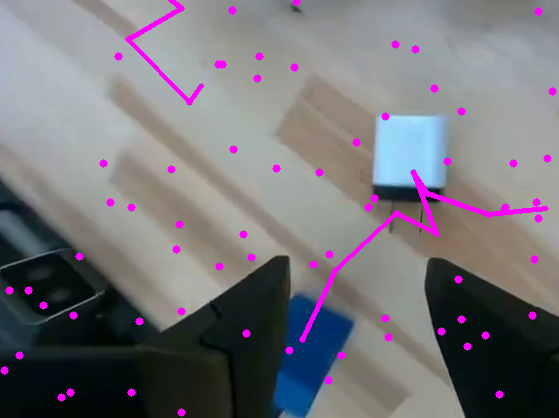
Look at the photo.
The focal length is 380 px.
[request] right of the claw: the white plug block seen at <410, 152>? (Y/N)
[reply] Y
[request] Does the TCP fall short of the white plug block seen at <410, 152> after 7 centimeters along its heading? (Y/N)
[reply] N
